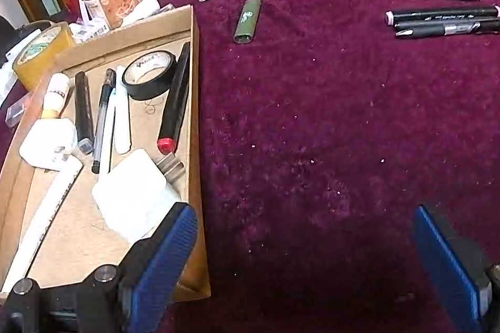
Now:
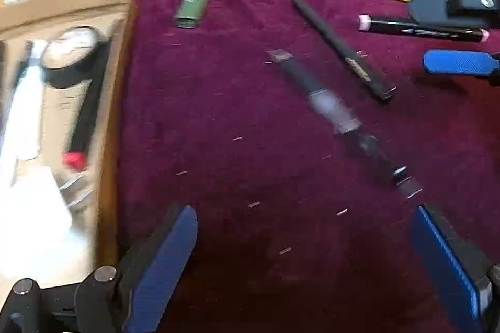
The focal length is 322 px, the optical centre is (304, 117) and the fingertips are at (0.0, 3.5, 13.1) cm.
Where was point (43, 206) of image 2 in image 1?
[143, 179]
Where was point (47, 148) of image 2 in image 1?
[138, 143]
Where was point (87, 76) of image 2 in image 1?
[166, 87]
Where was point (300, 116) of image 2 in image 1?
[342, 98]
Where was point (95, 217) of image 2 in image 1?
[187, 183]
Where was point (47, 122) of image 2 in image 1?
[134, 125]
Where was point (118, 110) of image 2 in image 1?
[197, 108]
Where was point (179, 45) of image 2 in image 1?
[238, 56]
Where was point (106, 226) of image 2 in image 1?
[194, 189]
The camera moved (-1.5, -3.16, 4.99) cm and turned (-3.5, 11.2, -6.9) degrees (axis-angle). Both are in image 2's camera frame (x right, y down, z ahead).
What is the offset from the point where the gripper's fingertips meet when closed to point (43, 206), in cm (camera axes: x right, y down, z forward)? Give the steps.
Same point in image 1: (143, 179)
Lens distortion: too large to triangulate
Estimated depth ≈ 11.4 cm
Right of the camera ≈ -12.8 cm
Down from the camera ≈ 4.3 cm
From the fingertips = (right, down, depth) − fingertips = (-12.8, 4.3, 11.4) − (0.0, 3.5, 13.1) = (-12.8, 0.8, -1.7) cm
Between the fingers? no
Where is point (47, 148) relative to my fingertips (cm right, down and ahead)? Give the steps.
Same point in image 1: (138, 143)
Lens distortion: too large to triangulate
Estimated depth ≈ 15.9 cm
Right of the camera ≈ -16.7 cm
Down from the camera ≈ 2.0 cm
From the fingertips = (right, down, depth) − fingertips = (-16.7, 2.0, 15.9) − (0.0, 3.5, 13.1) = (-16.7, -1.5, 2.8) cm
Between the fingers? no
